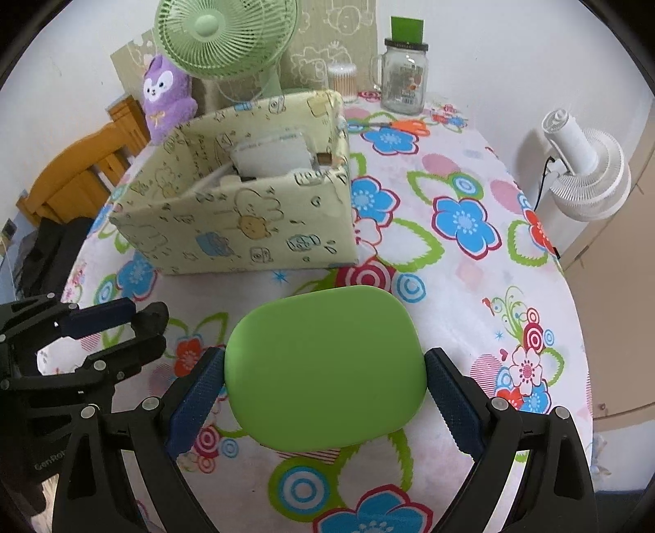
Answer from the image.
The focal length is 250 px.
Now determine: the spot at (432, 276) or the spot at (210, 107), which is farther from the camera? The spot at (210, 107)
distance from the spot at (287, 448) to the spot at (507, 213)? 30.9 cm
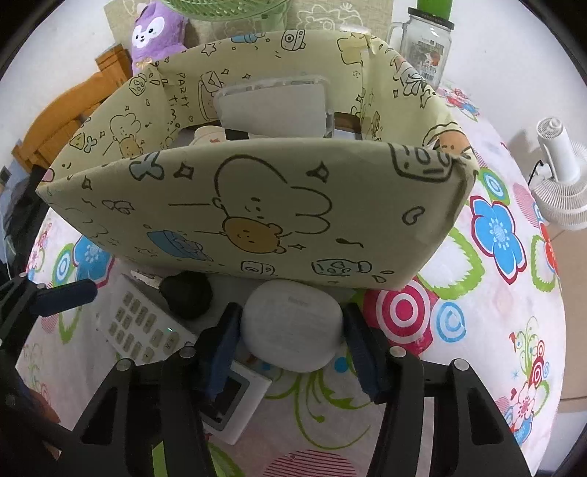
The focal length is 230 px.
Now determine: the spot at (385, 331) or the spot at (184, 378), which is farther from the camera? The spot at (385, 331)
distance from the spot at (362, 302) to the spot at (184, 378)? 10.1 cm
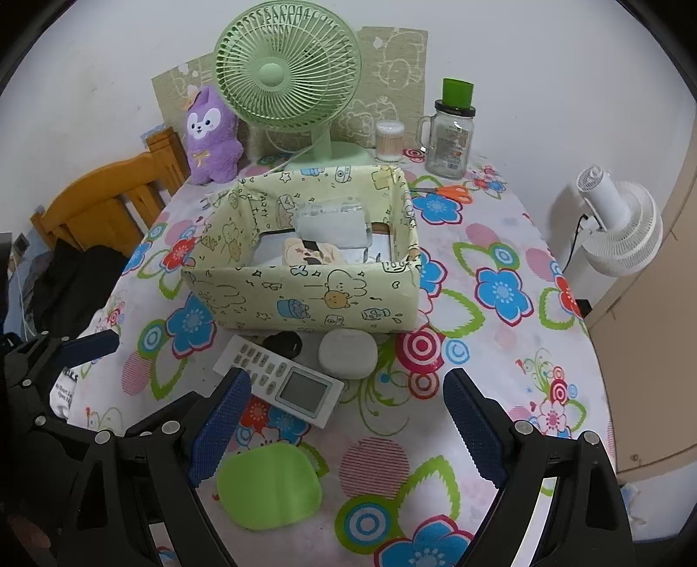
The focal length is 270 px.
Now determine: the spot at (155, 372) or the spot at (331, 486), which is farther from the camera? The spot at (155, 372)
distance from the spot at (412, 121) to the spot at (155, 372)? 62.6 cm
